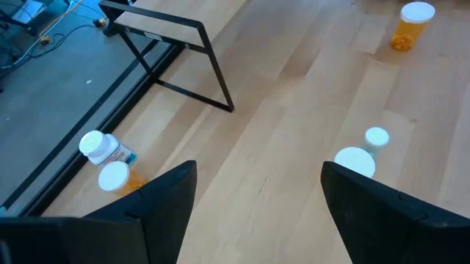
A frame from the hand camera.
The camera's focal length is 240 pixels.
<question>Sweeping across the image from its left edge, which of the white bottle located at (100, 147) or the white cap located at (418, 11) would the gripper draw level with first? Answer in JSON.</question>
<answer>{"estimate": "the white bottle"}</answer>
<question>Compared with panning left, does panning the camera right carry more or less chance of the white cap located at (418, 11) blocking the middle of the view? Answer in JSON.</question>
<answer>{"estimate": "more"}</answer>
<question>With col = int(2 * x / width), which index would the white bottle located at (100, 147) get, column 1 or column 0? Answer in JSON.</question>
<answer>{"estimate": "column 0"}</answer>
